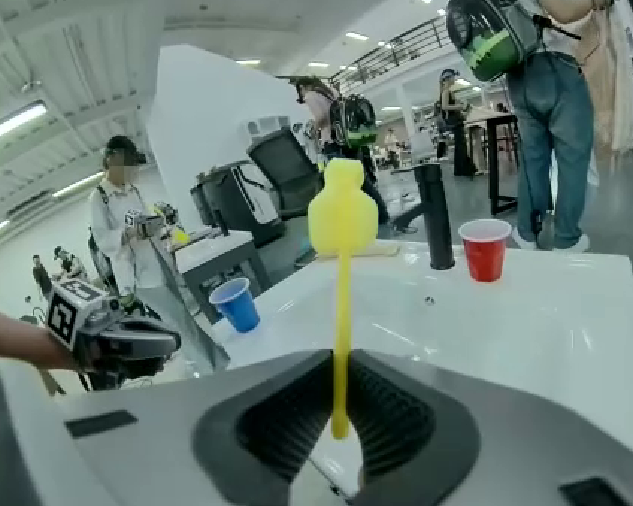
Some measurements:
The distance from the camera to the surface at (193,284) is 106 centimetres.
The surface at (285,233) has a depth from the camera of 300 centimetres.
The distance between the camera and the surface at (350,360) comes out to 10 centimetres.
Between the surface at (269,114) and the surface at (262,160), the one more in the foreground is the surface at (262,160).
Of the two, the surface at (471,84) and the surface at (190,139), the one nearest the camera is the surface at (190,139).
